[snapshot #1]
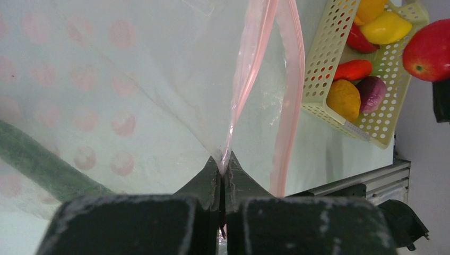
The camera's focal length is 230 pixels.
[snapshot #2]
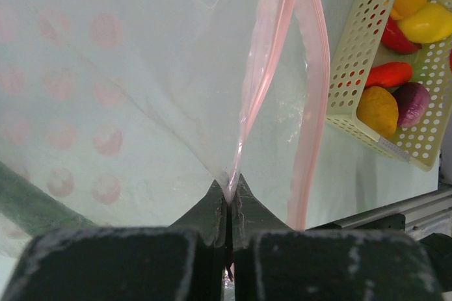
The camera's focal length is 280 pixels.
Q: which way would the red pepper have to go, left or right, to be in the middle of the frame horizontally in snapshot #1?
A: left
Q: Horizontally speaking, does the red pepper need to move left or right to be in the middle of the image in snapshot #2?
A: left
